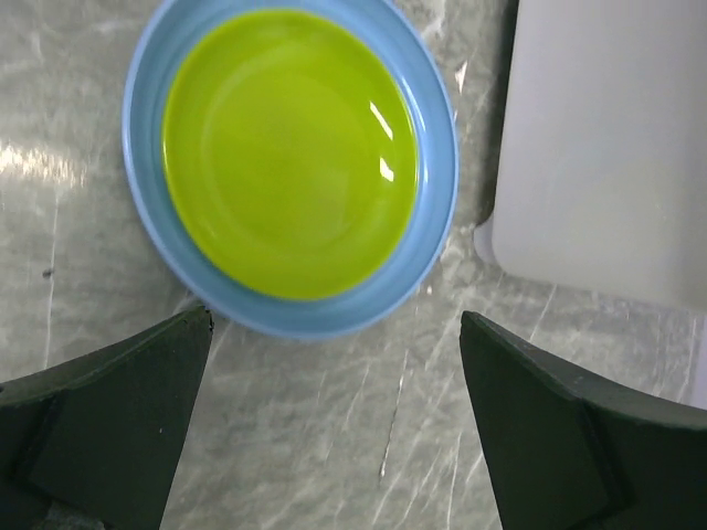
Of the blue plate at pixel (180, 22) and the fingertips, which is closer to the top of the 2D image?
The blue plate at pixel (180, 22)

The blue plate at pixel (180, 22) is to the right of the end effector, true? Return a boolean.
False

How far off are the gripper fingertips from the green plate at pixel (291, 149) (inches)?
4.9

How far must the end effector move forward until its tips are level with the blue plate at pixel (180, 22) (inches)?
4.9

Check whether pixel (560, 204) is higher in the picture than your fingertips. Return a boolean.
True

